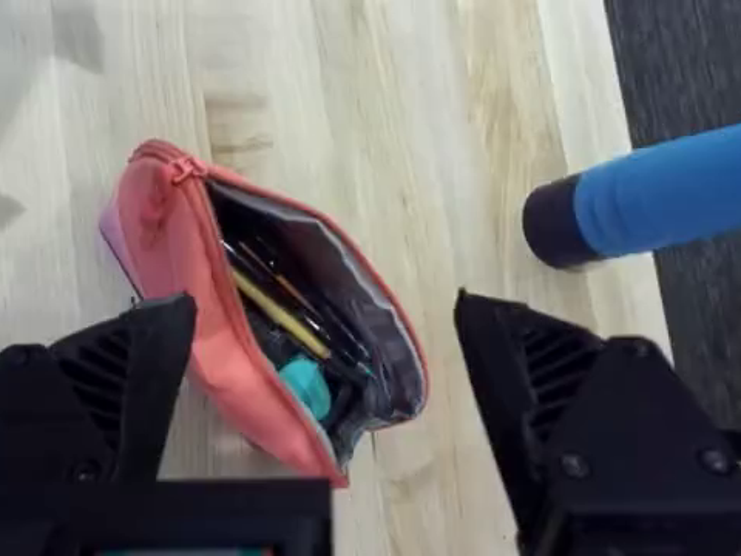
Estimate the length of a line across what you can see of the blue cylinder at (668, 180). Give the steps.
Actual size ≈ 6.9 cm
Opposite edges: (659, 144), (685, 242)
Size in pixels = √((685 − 659)² + (242 − 144)²) = 101 px
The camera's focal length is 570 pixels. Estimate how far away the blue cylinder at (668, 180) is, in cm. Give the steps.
Distance = focal length × actual size ÷ size in pixels = 570 × 6.9 ÷ 101 = 38.9 cm
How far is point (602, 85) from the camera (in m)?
0.54
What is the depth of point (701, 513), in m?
0.12
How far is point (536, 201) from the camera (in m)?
0.47
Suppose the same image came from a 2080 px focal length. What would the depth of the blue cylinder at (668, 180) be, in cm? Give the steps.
Distance = focal length × actual size ÷ size in pixels = 2080 × 6.9 ÷ 101 = 142.1 cm
